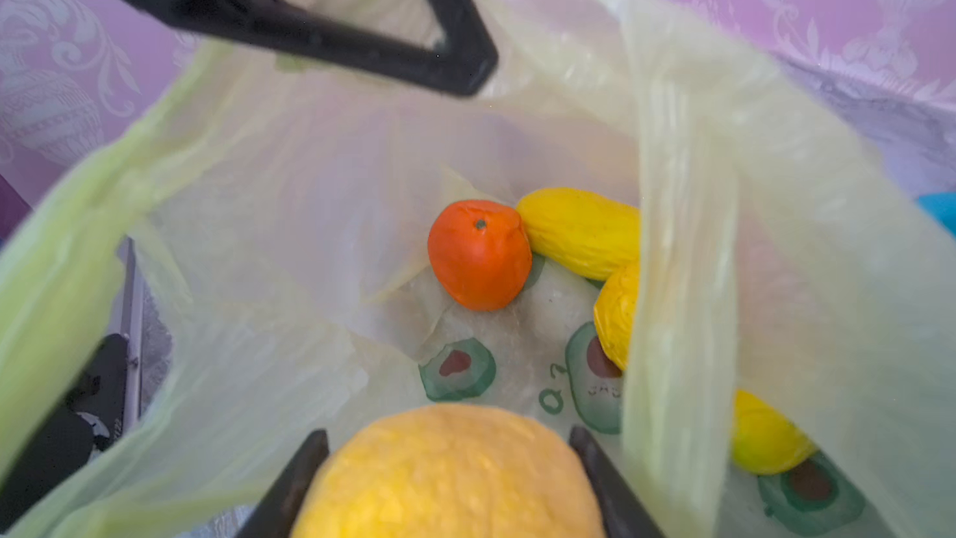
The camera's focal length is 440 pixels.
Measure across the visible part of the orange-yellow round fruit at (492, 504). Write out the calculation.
Physical size: about 4.6 cm
Edges: (304, 504), (597, 504)
Size in the image = 597 - 304 = 293 px
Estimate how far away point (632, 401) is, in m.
0.09
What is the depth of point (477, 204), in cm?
31.5
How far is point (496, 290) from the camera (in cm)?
30.5
